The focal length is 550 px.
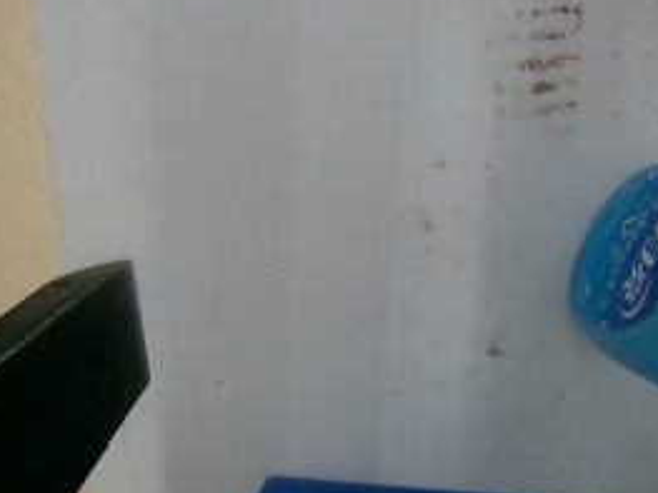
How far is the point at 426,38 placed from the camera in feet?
0.866

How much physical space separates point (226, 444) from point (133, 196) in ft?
0.502

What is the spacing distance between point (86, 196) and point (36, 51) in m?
0.082

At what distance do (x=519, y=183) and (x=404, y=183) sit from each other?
2.26 inches

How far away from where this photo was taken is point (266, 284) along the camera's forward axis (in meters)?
0.300

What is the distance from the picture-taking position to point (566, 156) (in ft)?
0.856

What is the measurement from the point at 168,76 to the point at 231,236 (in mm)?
89

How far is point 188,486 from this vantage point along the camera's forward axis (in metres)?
0.332

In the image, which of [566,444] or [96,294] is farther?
[566,444]

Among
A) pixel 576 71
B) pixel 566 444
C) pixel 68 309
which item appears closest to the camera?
pixel 68 309

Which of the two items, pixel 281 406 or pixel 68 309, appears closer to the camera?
pixel 68 309

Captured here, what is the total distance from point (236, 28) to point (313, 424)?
0.217 m

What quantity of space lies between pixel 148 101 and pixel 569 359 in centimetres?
26.0

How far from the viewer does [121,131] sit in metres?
0.300

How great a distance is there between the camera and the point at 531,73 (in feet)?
0.846

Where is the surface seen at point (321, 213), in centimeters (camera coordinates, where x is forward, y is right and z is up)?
(28.8, -0.4, 1.7)

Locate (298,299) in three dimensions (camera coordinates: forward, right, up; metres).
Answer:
(0.298, -0.016, -0.029)

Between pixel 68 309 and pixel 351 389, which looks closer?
pixel 68 309

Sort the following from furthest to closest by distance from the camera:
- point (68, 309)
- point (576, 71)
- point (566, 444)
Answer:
1. point (566, 444)
2. point (576, 71)
3. point (68, 309)

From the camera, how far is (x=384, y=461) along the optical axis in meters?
0.305

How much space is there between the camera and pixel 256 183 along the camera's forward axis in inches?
11.48

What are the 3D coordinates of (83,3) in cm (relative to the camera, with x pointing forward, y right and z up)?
(29.2, -12.8, 12.7)

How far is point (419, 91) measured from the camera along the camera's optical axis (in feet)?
0.881
